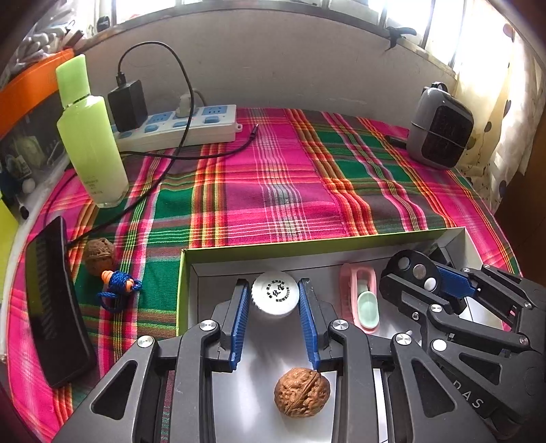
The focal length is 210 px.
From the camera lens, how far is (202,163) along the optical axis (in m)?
0.21

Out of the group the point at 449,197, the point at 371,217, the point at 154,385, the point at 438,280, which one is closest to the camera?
the point at 154,385

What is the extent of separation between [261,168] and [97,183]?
0.549ft

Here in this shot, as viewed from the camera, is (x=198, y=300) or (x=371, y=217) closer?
(x=198, y=300)

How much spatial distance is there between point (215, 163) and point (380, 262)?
0.19 m

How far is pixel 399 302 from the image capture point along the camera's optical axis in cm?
11.1

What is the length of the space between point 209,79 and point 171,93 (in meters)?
0.08

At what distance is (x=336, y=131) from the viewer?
0.948ft

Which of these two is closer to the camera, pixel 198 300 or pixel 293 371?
pixel 293 371

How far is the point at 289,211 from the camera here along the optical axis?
0.578 feet

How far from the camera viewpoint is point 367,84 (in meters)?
0.35

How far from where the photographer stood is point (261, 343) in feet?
0.37

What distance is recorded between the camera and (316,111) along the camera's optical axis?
0.33m

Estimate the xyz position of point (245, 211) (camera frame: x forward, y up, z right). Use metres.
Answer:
(0.173, 0.017, -0.023)

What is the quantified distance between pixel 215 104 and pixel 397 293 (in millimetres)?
432

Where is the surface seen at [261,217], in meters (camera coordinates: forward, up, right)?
(0.170, 0.011, -0.010)

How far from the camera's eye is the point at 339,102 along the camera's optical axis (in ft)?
1.28
